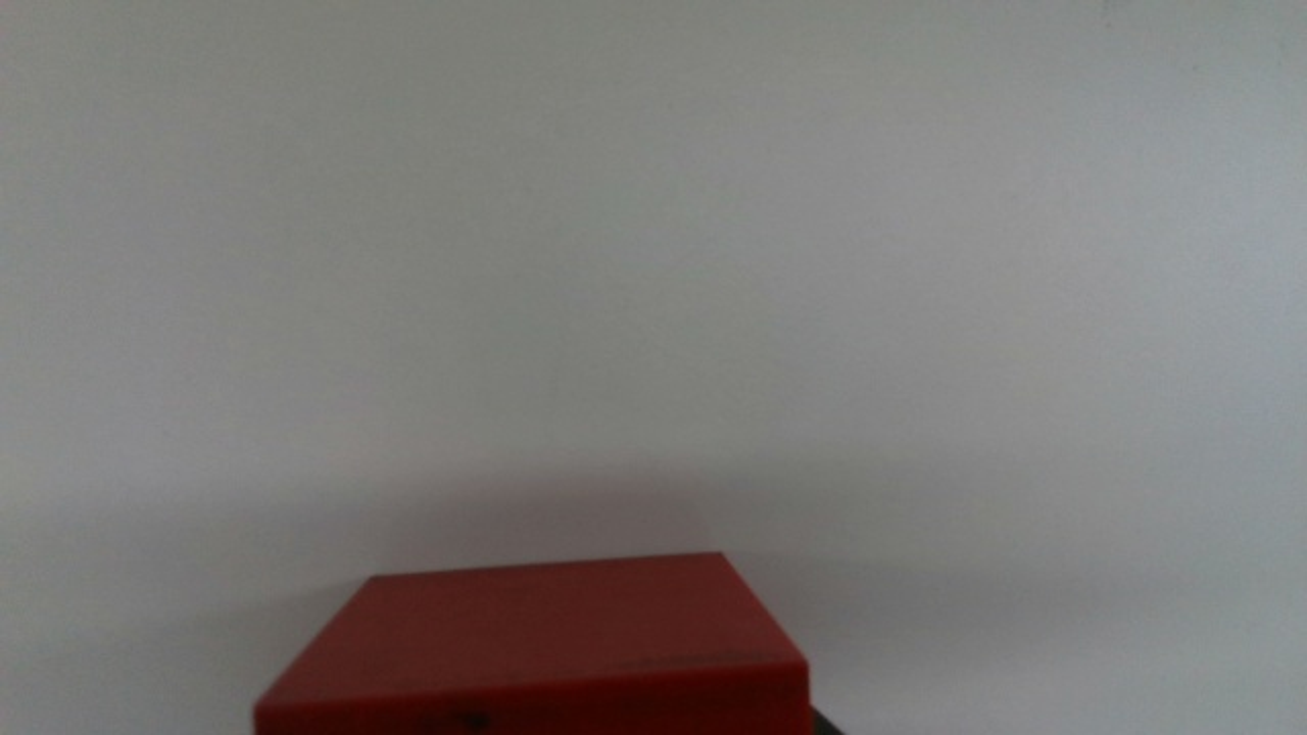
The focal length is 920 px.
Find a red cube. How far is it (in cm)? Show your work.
Position in the image: (615, 646)
Edge pixels: (311, 644), (791, 644)
Size in the image = 791 − 311 = 480 px
Actual size ≈ 5.5 cm
Depth = focal length × actual size / size in the image = 920 × 5.5 / 480 = 10.5 cm
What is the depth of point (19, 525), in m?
0.138
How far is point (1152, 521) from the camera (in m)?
0.131
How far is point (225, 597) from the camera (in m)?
0.136
